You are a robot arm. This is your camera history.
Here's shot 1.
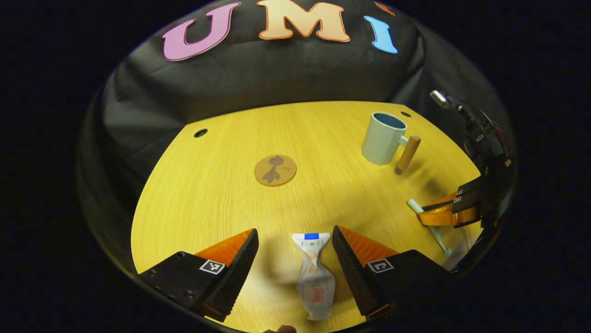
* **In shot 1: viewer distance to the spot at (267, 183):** 240 millimeters
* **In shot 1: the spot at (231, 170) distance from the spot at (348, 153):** 243 millimeters
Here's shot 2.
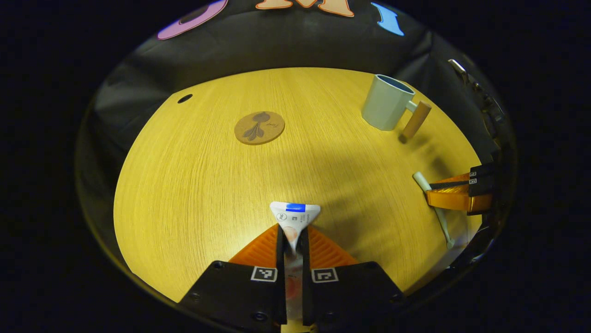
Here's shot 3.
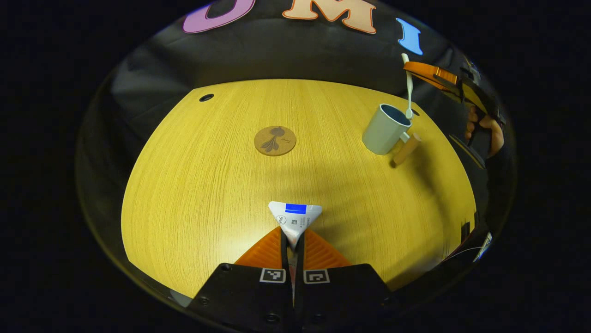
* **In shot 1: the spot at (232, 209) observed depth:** 211 millimeters
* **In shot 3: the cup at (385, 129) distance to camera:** 208 millimeters
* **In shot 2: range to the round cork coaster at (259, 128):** 207 millimeters
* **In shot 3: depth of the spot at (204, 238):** 150 millimeters
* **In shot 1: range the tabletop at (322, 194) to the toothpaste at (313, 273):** 132 millimeters
